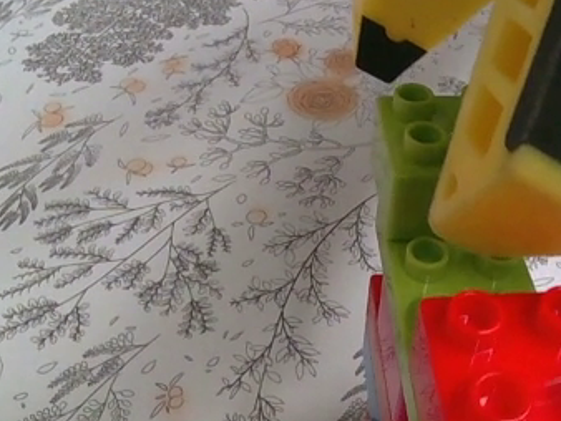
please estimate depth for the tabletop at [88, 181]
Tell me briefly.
32.3 cm from the camera.

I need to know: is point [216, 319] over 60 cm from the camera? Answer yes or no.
no

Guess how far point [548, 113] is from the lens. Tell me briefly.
8.3 cm from the camera.

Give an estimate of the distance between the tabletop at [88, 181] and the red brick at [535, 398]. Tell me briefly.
I get 26.5 cm.

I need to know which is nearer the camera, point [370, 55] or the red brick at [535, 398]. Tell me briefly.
The red brick at [535, 398], it seems.

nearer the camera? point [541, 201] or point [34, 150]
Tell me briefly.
Closer: point [541, 201]

